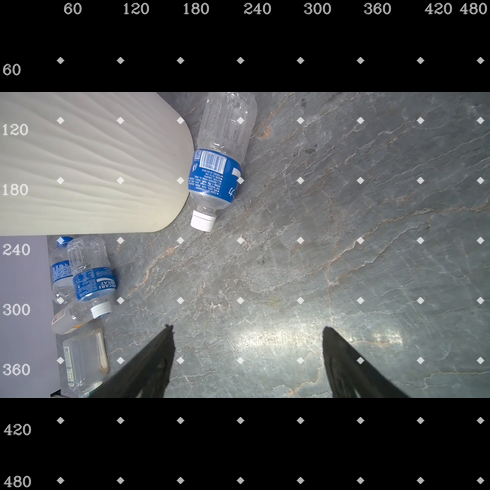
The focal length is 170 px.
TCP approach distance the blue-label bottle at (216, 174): 149mm
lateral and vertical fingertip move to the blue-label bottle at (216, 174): left: 34mm; up: 61mm
